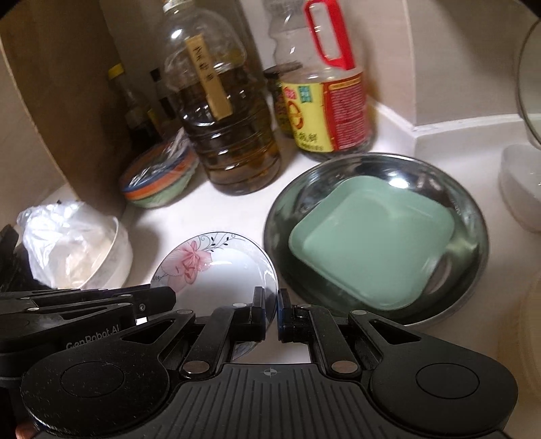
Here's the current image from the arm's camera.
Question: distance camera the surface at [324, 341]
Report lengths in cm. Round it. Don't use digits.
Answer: Seven centimetres

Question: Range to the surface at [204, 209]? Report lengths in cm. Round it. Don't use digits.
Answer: Thirty-five centimetres

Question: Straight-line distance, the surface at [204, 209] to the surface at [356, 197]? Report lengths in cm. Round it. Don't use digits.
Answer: Twenty-one centimetres

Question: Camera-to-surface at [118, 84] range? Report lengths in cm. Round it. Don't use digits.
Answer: Thirty-seven centimetres

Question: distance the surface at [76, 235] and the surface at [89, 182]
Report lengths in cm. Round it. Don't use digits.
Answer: Twelve centimetres

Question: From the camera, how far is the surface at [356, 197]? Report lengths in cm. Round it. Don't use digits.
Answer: Twenty-eight centimetres

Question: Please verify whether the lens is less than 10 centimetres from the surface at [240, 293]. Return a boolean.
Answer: False

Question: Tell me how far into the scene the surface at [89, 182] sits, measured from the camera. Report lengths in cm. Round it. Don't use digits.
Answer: Thirty-one centimetres

